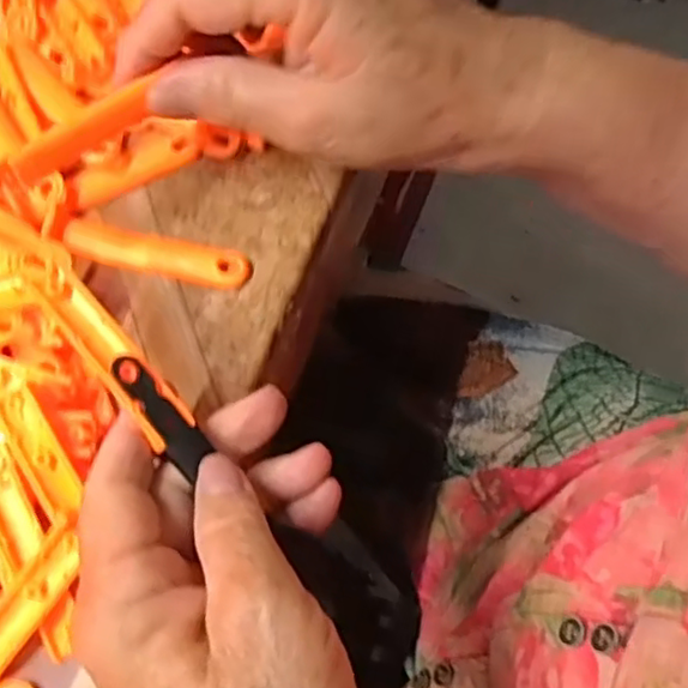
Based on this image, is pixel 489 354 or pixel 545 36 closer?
pixel 545 36

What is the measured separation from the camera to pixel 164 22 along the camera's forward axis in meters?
0.263

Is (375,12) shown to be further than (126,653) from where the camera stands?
Yes

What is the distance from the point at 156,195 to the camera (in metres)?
0.312

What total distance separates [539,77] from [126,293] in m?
0.161

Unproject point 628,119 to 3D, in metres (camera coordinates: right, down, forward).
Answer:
(0.093, -0.072, 0.277)

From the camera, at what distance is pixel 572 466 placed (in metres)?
0.410

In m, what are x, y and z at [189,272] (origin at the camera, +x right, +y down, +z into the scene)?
(-0.058, -0.026, 0.298)

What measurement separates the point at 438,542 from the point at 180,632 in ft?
0.867

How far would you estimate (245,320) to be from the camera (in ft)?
0.961

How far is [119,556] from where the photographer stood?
20.7 centimetres

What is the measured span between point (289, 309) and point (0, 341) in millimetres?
104

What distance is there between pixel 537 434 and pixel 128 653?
0.287 meters

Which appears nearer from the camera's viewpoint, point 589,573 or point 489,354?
point 589,573

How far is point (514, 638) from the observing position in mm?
296

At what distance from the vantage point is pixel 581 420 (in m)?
0.431

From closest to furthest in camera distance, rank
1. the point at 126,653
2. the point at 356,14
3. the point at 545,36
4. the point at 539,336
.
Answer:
the point at 126,653
the point at 356,14
the point at 545,36
the point at 539,336

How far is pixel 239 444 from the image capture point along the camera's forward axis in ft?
0.831

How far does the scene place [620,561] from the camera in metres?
0.291

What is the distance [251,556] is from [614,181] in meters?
0.185

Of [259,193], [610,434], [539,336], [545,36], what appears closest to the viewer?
[545,36]

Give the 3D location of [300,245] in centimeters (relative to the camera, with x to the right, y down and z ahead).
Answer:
(-1.7, -3.6, 30.7)

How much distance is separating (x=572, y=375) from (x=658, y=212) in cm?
16.0
